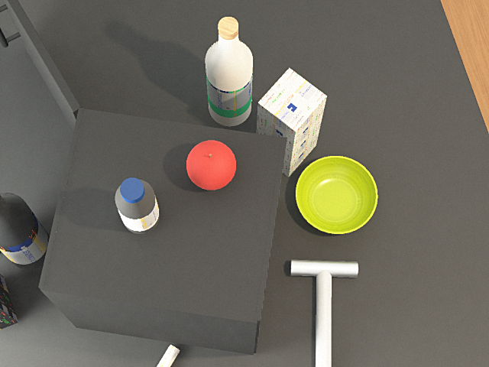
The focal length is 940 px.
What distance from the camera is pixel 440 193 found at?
5.303 feet

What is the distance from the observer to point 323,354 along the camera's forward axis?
150.2 cm

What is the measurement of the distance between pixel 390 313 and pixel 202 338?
325 mm

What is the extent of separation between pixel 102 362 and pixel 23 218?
289mm

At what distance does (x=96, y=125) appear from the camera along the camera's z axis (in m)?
1.336

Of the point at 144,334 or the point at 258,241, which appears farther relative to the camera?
the point at 144,334

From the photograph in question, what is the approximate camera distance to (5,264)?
1.572m

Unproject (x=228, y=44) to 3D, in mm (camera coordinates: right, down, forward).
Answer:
(-25, -208, 1406)

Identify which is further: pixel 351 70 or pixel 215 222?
pixel 351 70

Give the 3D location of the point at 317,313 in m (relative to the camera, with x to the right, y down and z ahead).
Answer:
(0.119, 0.212, 1.530)

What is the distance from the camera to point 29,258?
4.947ft

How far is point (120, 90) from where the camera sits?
167.4cm

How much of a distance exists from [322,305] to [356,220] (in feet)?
0.525

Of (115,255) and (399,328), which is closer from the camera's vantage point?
(115,255)

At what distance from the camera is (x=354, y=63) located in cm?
169.5

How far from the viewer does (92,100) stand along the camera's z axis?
1668 millimetres

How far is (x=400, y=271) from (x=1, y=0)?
87.6 centimetres
